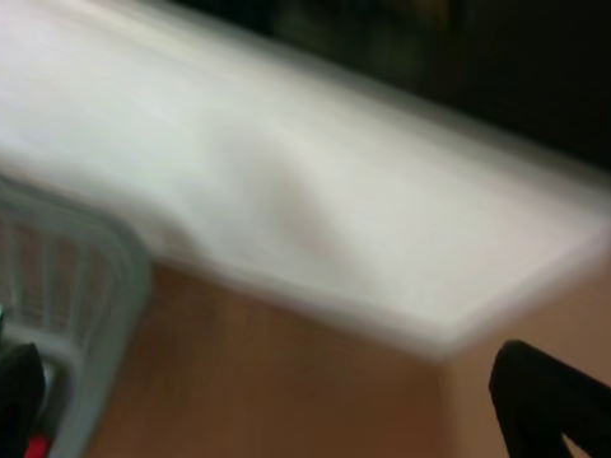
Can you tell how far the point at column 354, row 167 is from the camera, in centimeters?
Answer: Approx. 52.7 cm
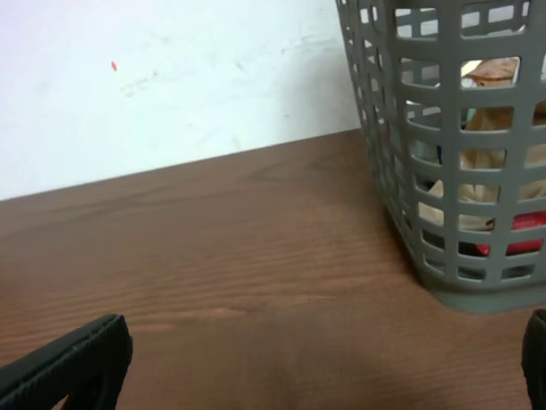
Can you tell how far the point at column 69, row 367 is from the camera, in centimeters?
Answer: Approx. 7.7 cm
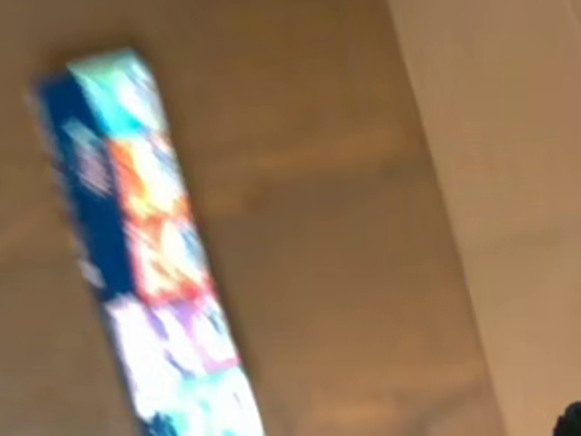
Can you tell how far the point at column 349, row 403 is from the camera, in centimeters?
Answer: Approx. 50.3 cm
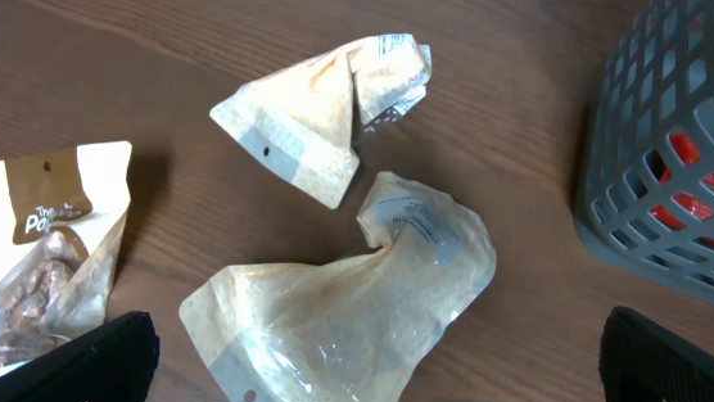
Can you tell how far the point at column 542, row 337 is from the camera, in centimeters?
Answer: Approx. 31.5 cm
